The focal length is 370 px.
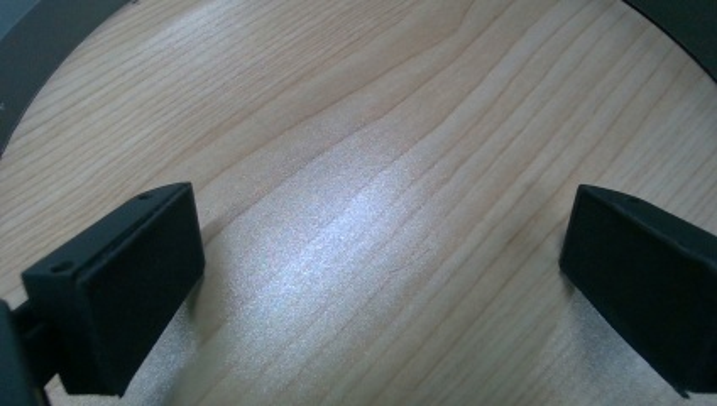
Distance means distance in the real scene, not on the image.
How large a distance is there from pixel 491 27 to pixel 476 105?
36 mm

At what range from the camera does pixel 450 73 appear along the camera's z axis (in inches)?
4.79

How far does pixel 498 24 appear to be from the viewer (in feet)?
0.430

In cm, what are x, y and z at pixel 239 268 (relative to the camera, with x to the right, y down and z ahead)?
(-3.1, 1.7, 9.5)

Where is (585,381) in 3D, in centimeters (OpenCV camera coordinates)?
(5.4, 4.3, 8.7)

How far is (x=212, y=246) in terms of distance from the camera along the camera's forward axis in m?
0.098

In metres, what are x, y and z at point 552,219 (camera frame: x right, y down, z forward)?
(0.054, 0.004, 0.103)

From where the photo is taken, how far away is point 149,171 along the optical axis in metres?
0.106

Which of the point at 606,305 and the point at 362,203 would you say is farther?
the point at 362,203

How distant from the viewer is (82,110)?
0.113 metres

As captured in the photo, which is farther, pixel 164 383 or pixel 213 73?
pixel 213 73

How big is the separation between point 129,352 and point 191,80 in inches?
3.46

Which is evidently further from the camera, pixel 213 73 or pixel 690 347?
pixel 213 73

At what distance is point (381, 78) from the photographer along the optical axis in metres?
0.120

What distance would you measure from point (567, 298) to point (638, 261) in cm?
3.0

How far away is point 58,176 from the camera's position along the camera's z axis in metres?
0.104

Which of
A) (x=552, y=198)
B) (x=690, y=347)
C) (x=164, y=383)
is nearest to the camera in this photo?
(x=690, y=347)

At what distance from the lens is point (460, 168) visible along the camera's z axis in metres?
0.108

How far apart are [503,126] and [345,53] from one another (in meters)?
0.057

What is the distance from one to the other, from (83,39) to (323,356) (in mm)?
131

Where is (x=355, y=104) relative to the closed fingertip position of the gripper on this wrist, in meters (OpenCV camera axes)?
(-0.011, -0.033, 0.005)

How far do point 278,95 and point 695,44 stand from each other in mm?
144

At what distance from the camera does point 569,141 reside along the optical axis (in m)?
0.113

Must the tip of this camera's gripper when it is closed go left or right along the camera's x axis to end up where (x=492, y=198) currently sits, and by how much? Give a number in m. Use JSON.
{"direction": "right", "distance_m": 0.029}

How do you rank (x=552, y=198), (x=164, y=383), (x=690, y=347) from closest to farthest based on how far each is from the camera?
(x=690, y=347) < (x=164, y=383) < (x=552, y=198)

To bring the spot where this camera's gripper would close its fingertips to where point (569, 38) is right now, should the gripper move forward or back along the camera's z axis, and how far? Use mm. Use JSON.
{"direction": "forward", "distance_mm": 18}

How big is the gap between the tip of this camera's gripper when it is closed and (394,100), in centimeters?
3.5
